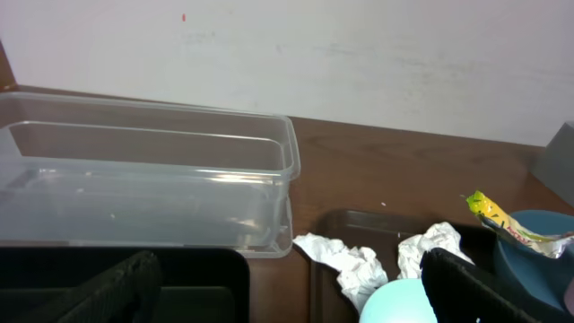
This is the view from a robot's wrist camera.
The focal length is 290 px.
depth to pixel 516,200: 44.4cm
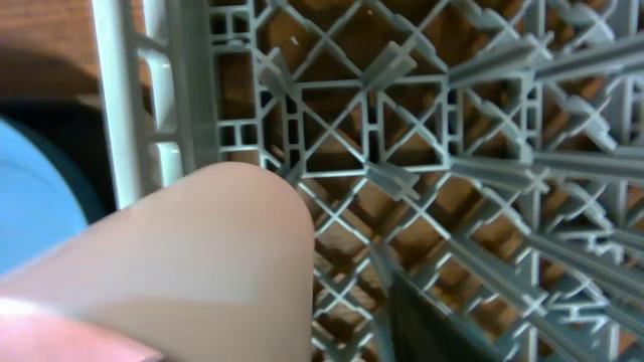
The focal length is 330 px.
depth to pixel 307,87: 19.9cm
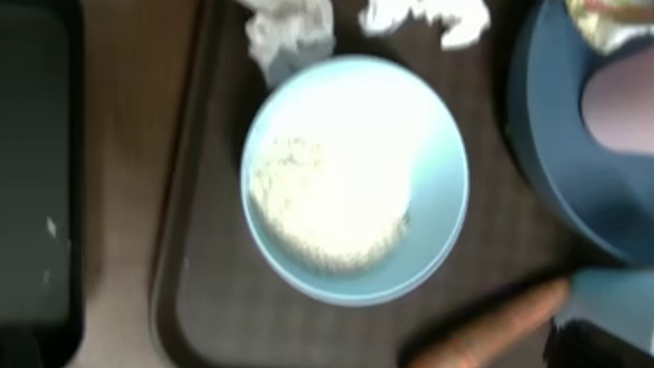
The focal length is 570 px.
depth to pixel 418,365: 32.9cm
